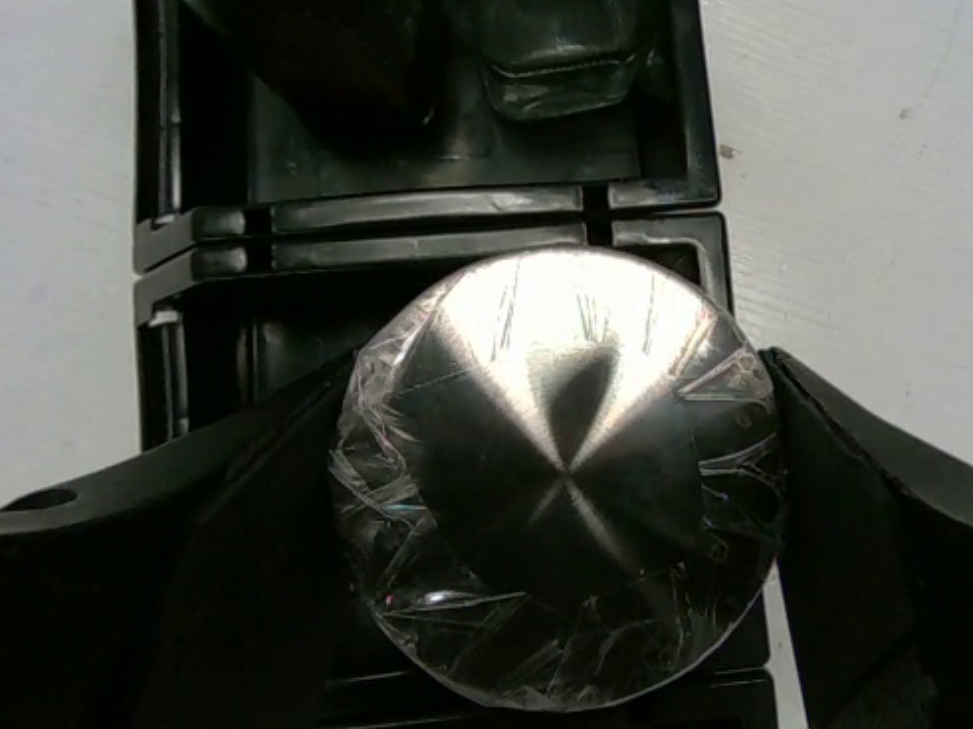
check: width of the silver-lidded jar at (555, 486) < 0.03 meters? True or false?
false
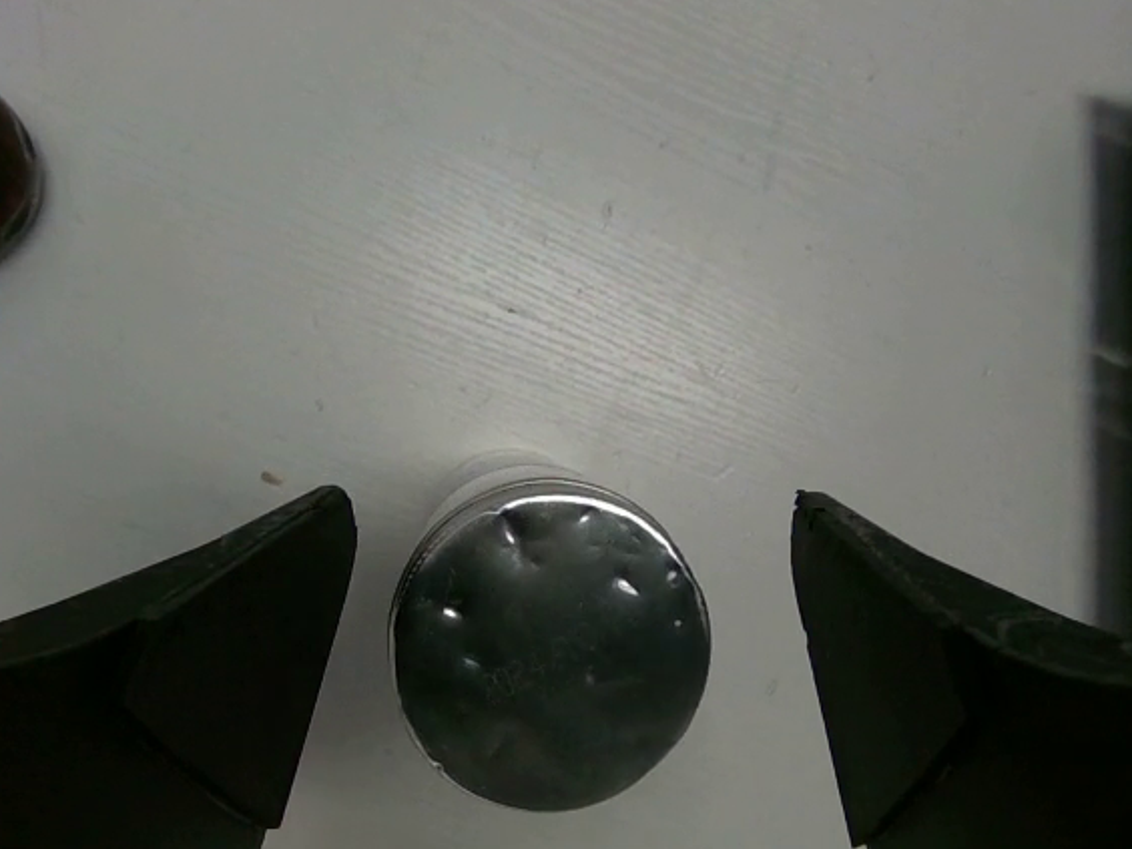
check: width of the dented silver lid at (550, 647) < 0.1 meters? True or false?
true
